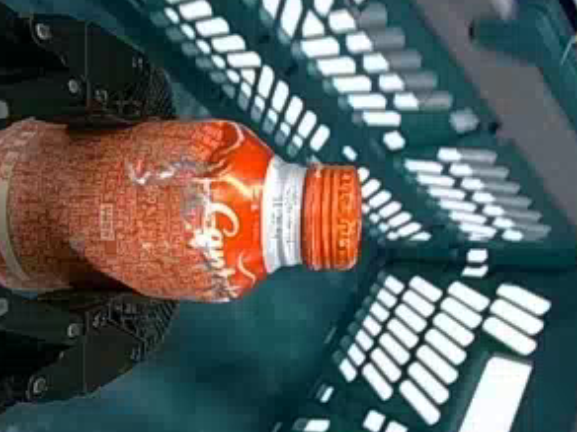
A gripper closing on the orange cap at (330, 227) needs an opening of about 0.8 in.
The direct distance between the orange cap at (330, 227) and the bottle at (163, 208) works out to 2.1 in.
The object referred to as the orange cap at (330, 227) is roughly 1.4 in long.
